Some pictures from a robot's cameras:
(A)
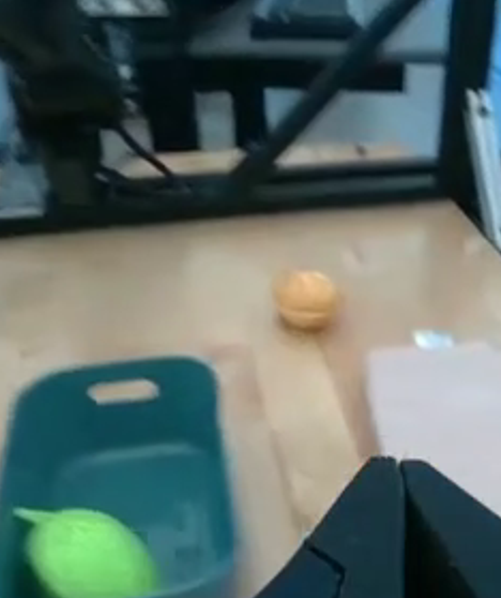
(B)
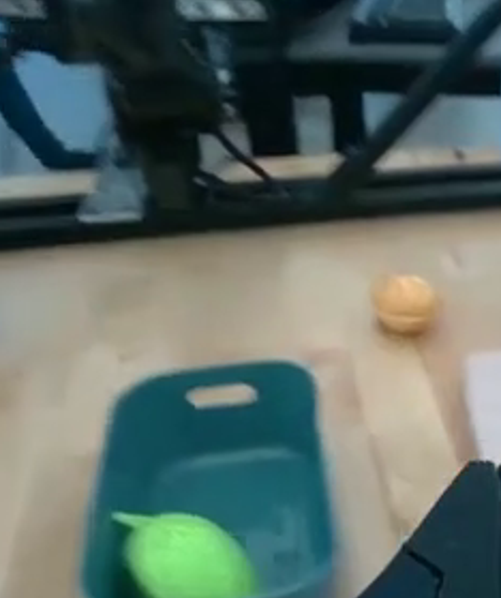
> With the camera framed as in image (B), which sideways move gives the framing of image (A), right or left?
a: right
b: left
a: right
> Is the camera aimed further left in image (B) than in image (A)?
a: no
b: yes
b: yes
